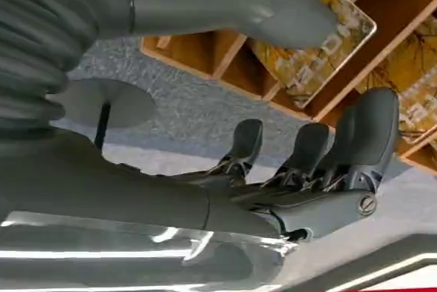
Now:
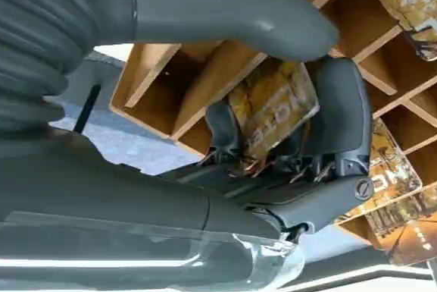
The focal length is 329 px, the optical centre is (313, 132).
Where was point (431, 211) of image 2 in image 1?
out of view
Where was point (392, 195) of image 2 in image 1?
out of view
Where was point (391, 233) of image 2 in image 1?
out of view
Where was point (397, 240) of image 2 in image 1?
out of view
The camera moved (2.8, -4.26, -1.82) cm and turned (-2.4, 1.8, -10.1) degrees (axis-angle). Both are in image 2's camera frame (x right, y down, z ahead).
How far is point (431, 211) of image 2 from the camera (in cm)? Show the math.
Same point in image 1: out of view, so can't triangulate
Depth by eye ~ 19.5 cm
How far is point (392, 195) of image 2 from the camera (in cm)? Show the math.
Same point in image 1: out of view, so can't triangulate
Depth by eye ~ 16.4 cm
